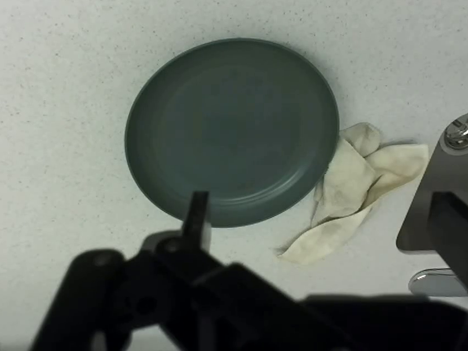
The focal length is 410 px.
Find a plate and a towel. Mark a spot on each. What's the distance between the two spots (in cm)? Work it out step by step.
Plate: at (237, 124), depth: about 49.3 cm
Towel: at (342, 185), depth: about 51.4 cm
Offset in the image plane: about 15.3 cm
Depth offset = 51.4 - 49.3 = 2.1 cm
Straight-line distance = sqrt(offset in the image plane^2 + depth offset^2) = sqrt(15.3^2 + 2.1^2) = 15.4 cm
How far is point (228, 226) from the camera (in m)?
0.539
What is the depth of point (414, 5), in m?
0.456
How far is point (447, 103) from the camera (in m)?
0.533
